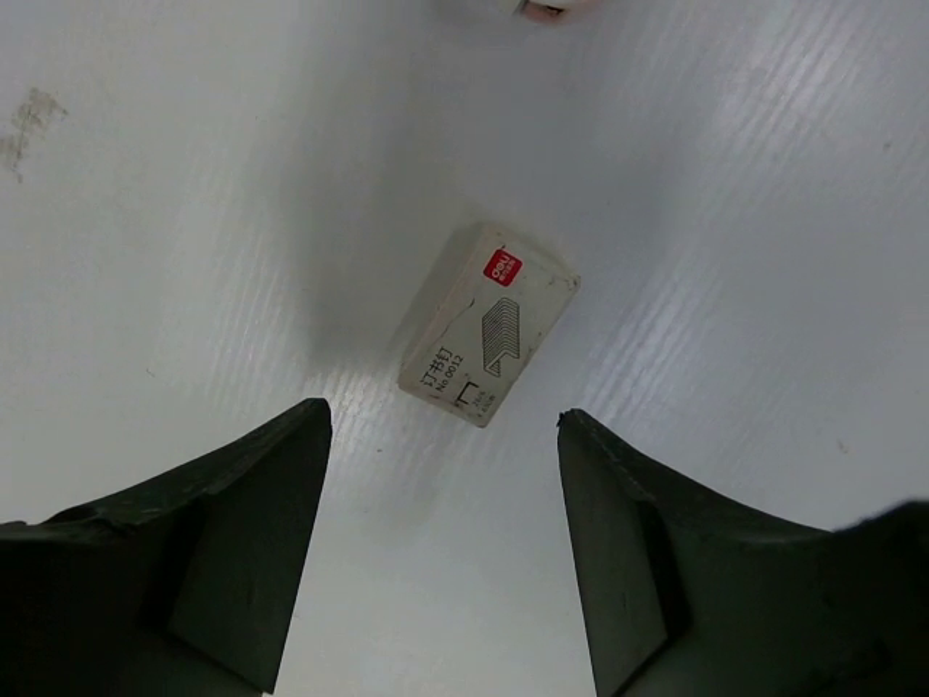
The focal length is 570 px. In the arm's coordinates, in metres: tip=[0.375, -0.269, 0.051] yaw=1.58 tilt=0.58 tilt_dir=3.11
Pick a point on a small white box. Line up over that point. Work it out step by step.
Small white box: pixel (498, 291)
Spot straight below the gripper: (442, 388)
Error right in the picture ~ 0.016 m
Error up in the picture ~ 0.029 m
Picture right, in the arm's axes = (cos(yaw), sin(yaw)) = (cos(1.58), sin(1.58)) = (-0.009, 1.000)
Picture up, in the arm's axes = (-sin(yaw), cos(yaw)) = (-1.000, -0.009)
Move = error right * picture right + error up * picture up = 0.016 * (-0.009, 1.000) + 0.029 * (-1.000, -0.009) = (-0.029, 0.016) m
Target = tip + move = (0.375, -0.269) + (-0.029, 0.016) = (0.346, -0.253) m
Distance to move = sqrt((-0.029)**2 + 0.016**2) = 0.033 m
Lined up before moving (within 0.02 m)? 0.033 >= 0.02, so no
